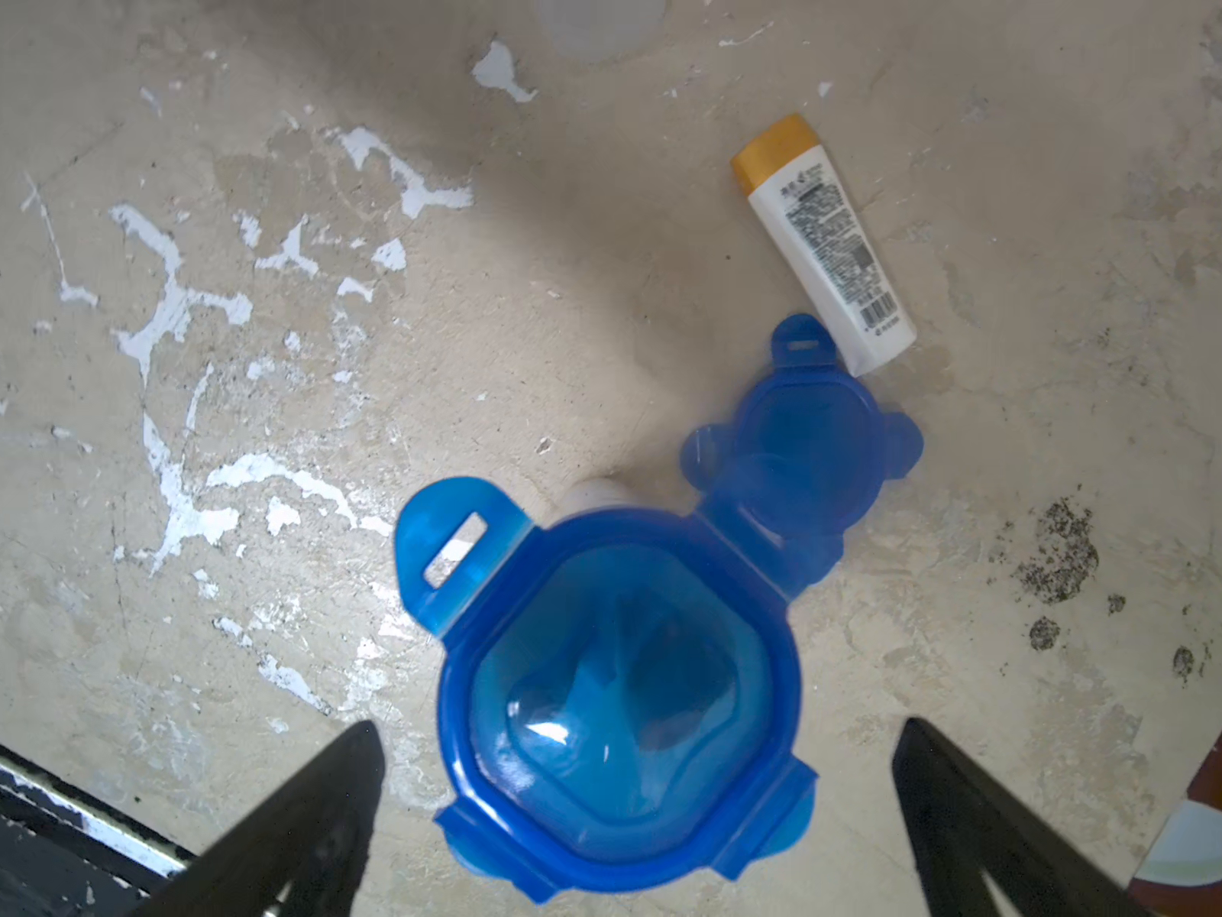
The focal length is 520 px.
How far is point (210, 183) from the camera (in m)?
0.24
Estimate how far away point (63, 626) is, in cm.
24.0
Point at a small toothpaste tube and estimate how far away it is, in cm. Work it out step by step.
Pixel: (784, 170)
Opposite edges: (764, 132), (884, 362)
Apparent size = √((884 − 764)² + (362 − 132)²) = 259 px
True size ≈ 11.7 cm
Distance = focal length × true size ÷ apparent size = 520 × 11.7 ÷ 259 = 23.5 cm
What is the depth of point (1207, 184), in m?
0.29
